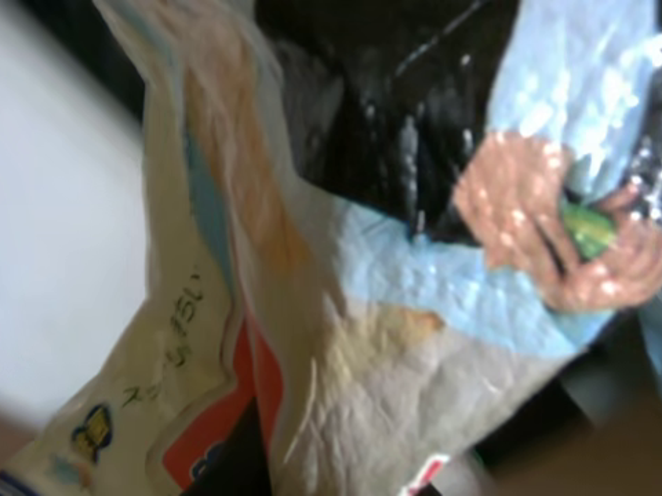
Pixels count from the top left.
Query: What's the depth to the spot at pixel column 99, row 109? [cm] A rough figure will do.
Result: The camera is 41 cm from the spot at pixel column 99, row 109.
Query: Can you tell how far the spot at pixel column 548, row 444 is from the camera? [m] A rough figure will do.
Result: Around 0.98 m.
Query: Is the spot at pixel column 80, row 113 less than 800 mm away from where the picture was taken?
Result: yes
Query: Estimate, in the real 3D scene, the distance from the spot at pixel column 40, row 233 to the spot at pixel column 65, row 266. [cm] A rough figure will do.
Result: Roughly 5 cm.
